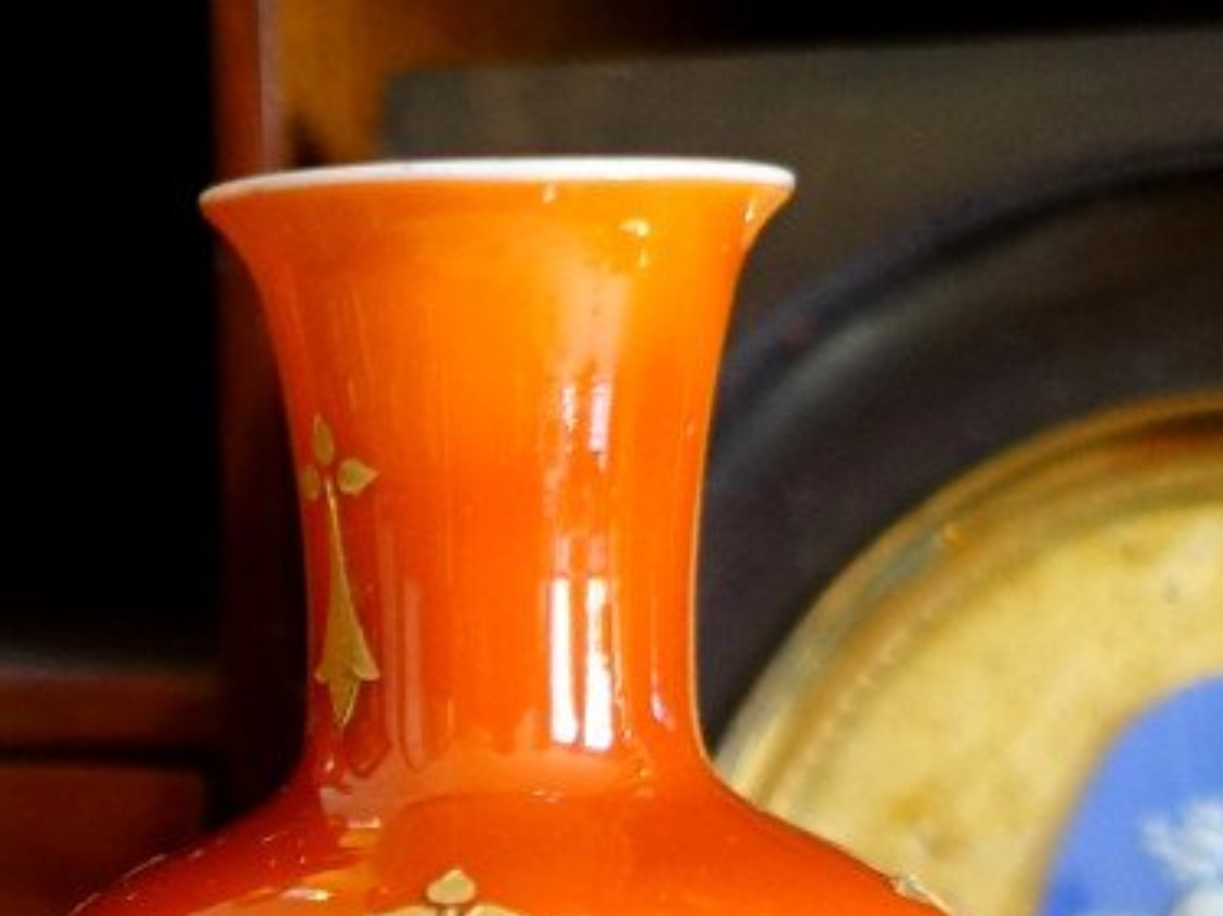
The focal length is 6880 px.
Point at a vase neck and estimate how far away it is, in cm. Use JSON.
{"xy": [501, 453], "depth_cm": 57.6}
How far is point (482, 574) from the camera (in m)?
0.58
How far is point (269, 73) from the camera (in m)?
0.75
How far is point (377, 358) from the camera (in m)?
0.58
